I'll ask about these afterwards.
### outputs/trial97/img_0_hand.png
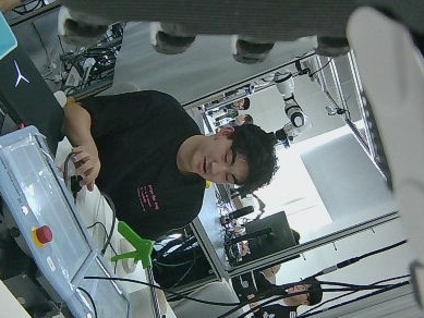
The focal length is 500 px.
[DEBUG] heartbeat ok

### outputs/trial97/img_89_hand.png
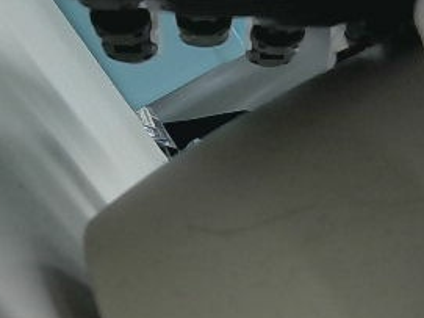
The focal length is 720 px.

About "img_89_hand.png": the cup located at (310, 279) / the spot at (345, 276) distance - 0.6 centimeters
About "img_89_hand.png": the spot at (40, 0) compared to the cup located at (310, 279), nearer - The cup located at (310, 279)
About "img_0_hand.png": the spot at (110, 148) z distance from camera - 156.8 centimeters
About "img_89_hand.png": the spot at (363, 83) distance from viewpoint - 12.3 centimeters
